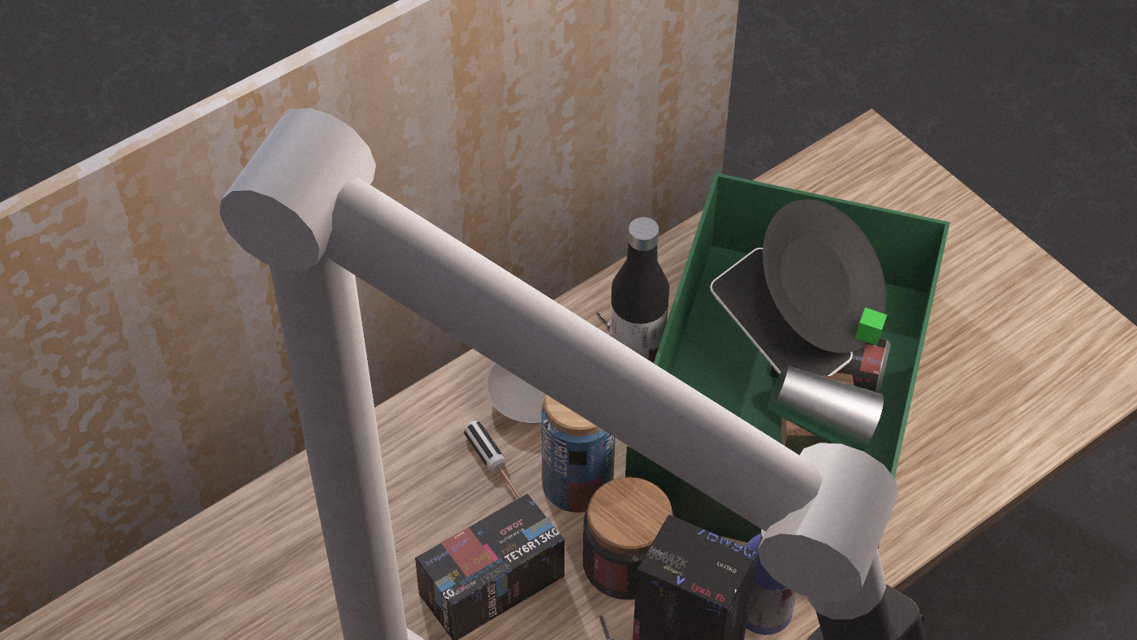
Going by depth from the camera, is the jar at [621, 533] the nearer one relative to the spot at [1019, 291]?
yes
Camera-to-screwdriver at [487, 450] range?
2.02 meters
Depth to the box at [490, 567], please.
1.88 meters
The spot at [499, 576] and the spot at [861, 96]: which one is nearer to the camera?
the spot at [499, 576]
